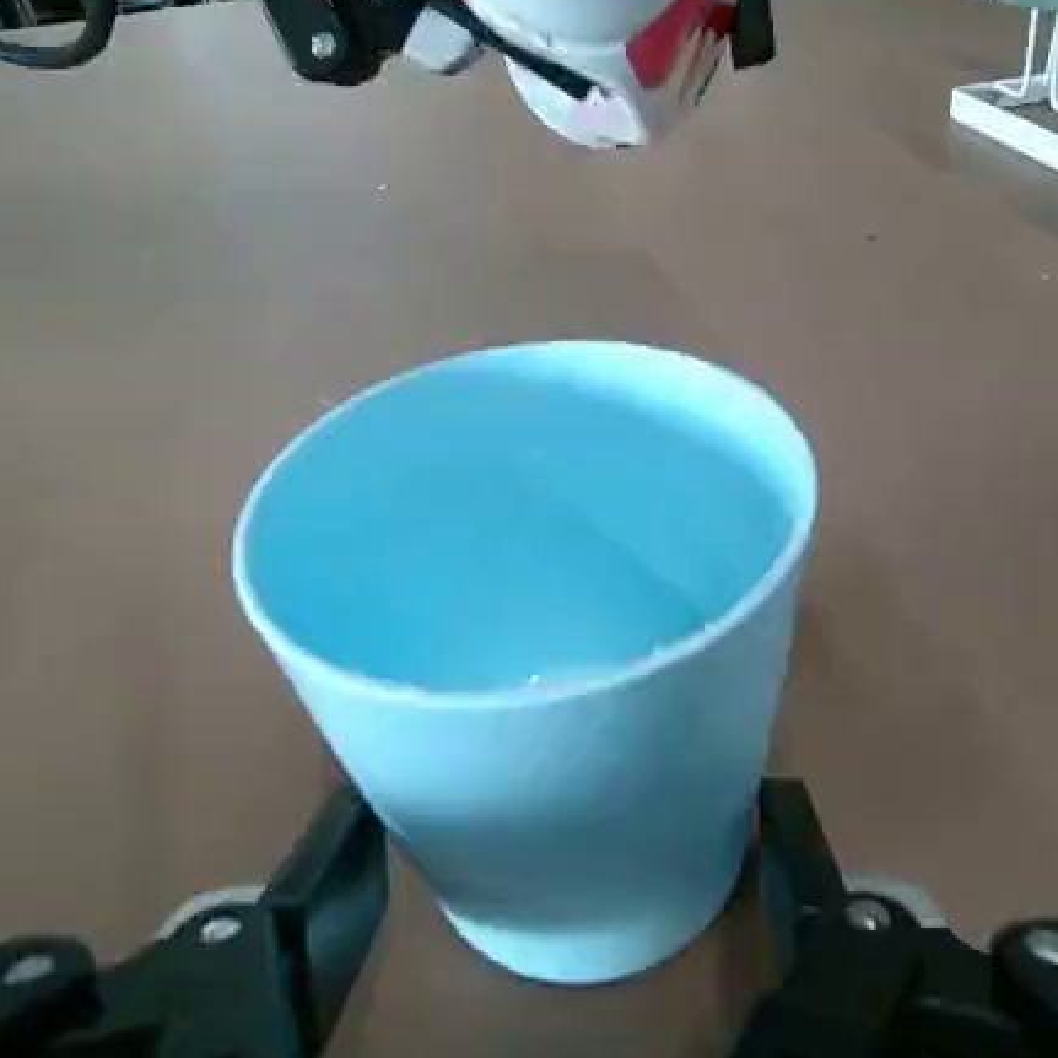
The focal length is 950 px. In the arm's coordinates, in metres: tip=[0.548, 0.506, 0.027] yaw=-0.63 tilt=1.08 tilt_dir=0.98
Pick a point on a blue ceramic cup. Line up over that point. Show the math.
Blue ceramic cup: at (533, 639)
Spot straight below the gripper: (591, 895)
Gap right in the picture ≈ -0.008 m
Gap up in the picture ≈ 0.034 m
Picture right, in the arm's axes = (cos(yaw), sin(yaw)) = (cos(-0.63), sin(-0.63)) = (0.808, -0.589)
Picture up, in the arm's axes = (-sin(yaw), cos(yaw)) = (0.589, 0.808)
Move = gap right × picture right + gap up × picture up = -0.008 × (0.808, -0.589) + 0.034 × (0.589, 0.808) = (0.014, 0.032) m
New position = tip + move = (0.548, 0.506) + (0.014, 0.032) = (0.562, 0.538) m
Length of the move = √(0.014² + 0.032²) = 0.035 m
Lined up already (within 0.02 m)? 0.035 ≥ 0.02, so no
